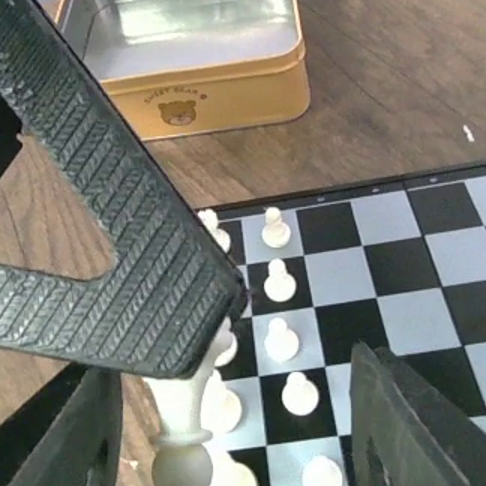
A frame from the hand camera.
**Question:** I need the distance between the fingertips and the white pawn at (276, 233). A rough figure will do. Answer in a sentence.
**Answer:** I estimate 228 millimeters.

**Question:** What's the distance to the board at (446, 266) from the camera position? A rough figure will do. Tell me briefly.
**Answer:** Close to 297 millimeters.

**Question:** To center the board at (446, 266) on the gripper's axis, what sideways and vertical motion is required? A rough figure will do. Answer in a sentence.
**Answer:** Move 108 millimeters to the right and 97 millimeters down.

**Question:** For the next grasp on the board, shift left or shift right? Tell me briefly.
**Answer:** Right!

